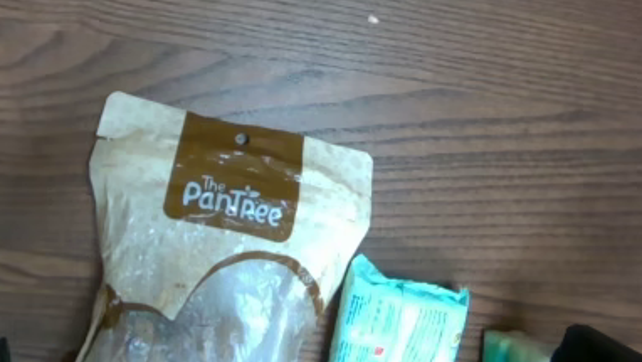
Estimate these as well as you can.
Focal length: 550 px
Operator: Should I advise someone starting from the teal packet at (400, 324) to search to the right in the image for the PanTree snack pouch at (236, 202)?
Robot: no
Operator: Is it accurate to tell a viewer of this photo that the teal packet at (400, 324) sits on the left side of the PanTree snack pouch at (236, 202)?
Robot: no
